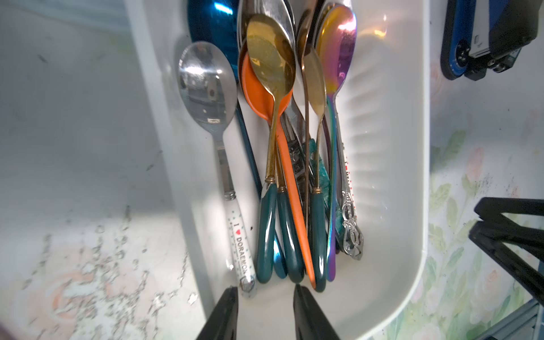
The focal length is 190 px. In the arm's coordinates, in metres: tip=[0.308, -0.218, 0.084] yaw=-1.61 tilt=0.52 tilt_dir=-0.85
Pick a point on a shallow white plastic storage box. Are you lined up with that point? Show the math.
Shallow white plastic storage box: pixel (384, 93)
Spot straight below the gripper: (236, 237)
Gap right in the image ≈ 0.110 m
Gap up in the image ≈ 0.105 m
Image right, in the arm's axes = (cos(yaw), sin(yaw)) = (cos(-1.61), sin(-1.61)) = (-0.039, -0.999)
Image up, in the arm's axes = (-sin(yaw), cos(yaw)) = (0.999, -0.039)
Move = gap right * image right + gap up * image up = 0.110 * (-0.039, -0.999) + 0.105 * (0.999, -0.039) = (0.101, -0.114) m
New position = tip + move = (0.308, -0.218) + (0.101, -0.114) = (0.409, -0.332) m
Length of the move = sqrt(0.101^2 + (-0.114)^2) = 0.152 m
Lined up (within 0.02 m)? 0.152 >= 0.02, so no
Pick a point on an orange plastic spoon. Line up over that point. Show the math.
Orange plastic spoon: pixel (259, 99)
Spot straight below the gripper: (236, 237)
Gap right in the image ≈ 0.013 m
Gap up in the image ≈ 0.097 m
Image right, in the arm's axes = (cos(yaw), sin(yaw)) = (cos(-1.61), sin(-1.61)) = (-0.039, -0.999)
Image up, in the arm's axes = (-sin(yaw), cos(yaw)) = (0.999, -0.039)
Move = gap right * image right + gap up * image up = 0.013 * (-0.039, -0.999) + 0.097 * (0.999, -0.039) = (0.096, -0.017) m
New position = tip + move = (0.308, -0.218) + (0.096, -0.017) = (0.404, -0.235) m
Length of the move = sqrt(0.096^2 + (-0.017)^2) = 0.097 m
Lined up before the move (within 0.02 m)? 0.097 >= 0.02, so no
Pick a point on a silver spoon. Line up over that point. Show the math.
Silver spoon: pixel (206, 79)
Spot straight below the gripper: (236, 237)
Gap right in the image ≈ -0.020 m
Gap up in the image ≈ 0.106 m
Image right, in the arm's axes = (cos(yaw), sin(yaw)) = (cos(-1.61), sin(-1.61)) = (-0.039, -0.999)
Image up, in the arm's axes = (-sin(yaw), cos(yaw)) = (0.999, -0.039)
Move = gap right * image right + gap up * image up = -0.020 * (-0.039, -0.999) + 0.106 * (0.999, -0.039) = (0.107, 0.016) m
New position = tip + move = (0.308, -0.218) + (0.107, 0.016) = (0.415, -0.202) m
Length of the move = sqrt(0.107^2 + 0.016^2) = 0.108 m
Lined up before the move (within 0.02 m)? 0.108 >= 0.02, so no
